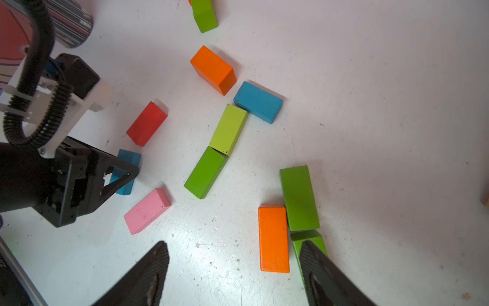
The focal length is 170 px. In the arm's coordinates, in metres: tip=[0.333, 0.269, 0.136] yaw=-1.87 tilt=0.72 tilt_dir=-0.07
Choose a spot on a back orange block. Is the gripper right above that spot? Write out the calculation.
Back orange block: at (272, 215)
Spot straight below the gripper: (256, 221)
Offset right in the picture ≈ 0.020 m
Offset up in the picture ≈ 0.010 m
Picture right, in the arm's axes = (cos(yaw), sin(yaw)) = (cos(-1.87), sin(-1.87)) = (-0.295, -0.956)
Picture up, in the arm's axes = (-sin(yaw), cos(yaw)) = (0.956, -0.295)
Move = offset right × picture right + offset up × picture up = 0.020 × (-0.295, -0.956) + 0.010 × (0.956, -0.295) = (0.004, -0.022) m
Target = tip + move = (0.333, 0.269) + (0.004, -0.022) = (0.337, 0.247) m
Length of the move = √(0.004² + (-0.022)²) = 0.022 m
Lined up (within 0.02 m)? 0.022 ≥ 0.02, so no
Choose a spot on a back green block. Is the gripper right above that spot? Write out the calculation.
Back green block: at (299, 201)
Spot straight below the gripper: (256, 221)
Offset right in the picture ≈ 0.048 m
Offset up in the picture ≈ 0.024 m
Picture right, in the arm's axes = (cos(yaw), sin(yaw)) = (cos(-1.87), sin(-1.87)) = (-0.295, -0.956)
Picture up, in the arm's axes = (-sin(yaw), cos(yaw)) = (0.956, -0.295)
Move = offset right × picture right + offset up × picture up = 0.048 × (-0.295, -0.956) + 0.024 × (0.956, -0.295) = (0.009, -0.053) m
Target = tip + move = (0.333, 0.269) + (0.009, -0.053) = (0.342, 0.216) m
Length of the move = √(0.009² + (-0.053)²) = 0.054 m
Lined up (within 0.02 m)? 0.054 ≥ 0.02, so no
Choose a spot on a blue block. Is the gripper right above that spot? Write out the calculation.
Blue block: at (253, 99)
Spot straight below the gripper: (256, 221)
Offset right in the picture ≈ 0.000 m
Offset up in the picture ≈ 0.145 m
Picture right, in the arm's axes = (cos(yaw), sin(yaw)) = (cos(-1.87), sin(-1.87)) = (-0.295, -0.956)
Picture up, in the arm's axes = (-sin(yaw), cos(yaw)) = (0.956, -0.295)
Move = offset right × picture right + offset up × picture up = 0.000 × (-0.295, -0.956) + 0.145 × (0.956, -0.295) = (0.139, -0.043) m
Target = tip + move = (0.333, 0.269) + (0.139, -0.043) = (0.472, 0.226) m
Length of the move = √(0.139² + (-0.043)²) = 0.145 m
Lined up (within 0.02 m)? 0.145 ≥ 0.02, so no
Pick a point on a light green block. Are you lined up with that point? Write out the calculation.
Light green block: at (233, 119)
Spot straight below the gripper: (256, 221)
Offset right in the picture ≈ -0.028 m
Offset up in the picture ≈ 0.121 m
Picture right, in the arm's axes = (cos(yaw), sin(yaw)) = (cos(-1.87), sin(-1.87)) = (-0.295, -0.956)
Picture up, in the arm's axes = (-sin(yaw), cos(yaw)) = (0.956, -0.295)
Move = offset right × picture right + offset up × picture up = -0.028 × (-0.295, -0.956) + 0.121 × (0.956, -0.295) = (0.124, -0.009) m
Target = tip + move = (0.333, 0.269) + (0.124, -0.009) = (0.457, 0.260) m
Length of the move = √(0.124² + (-0.009)²) = 0.124 m
Lined up (within 0.02 m)? 0.124 ≥ 0.02, so no
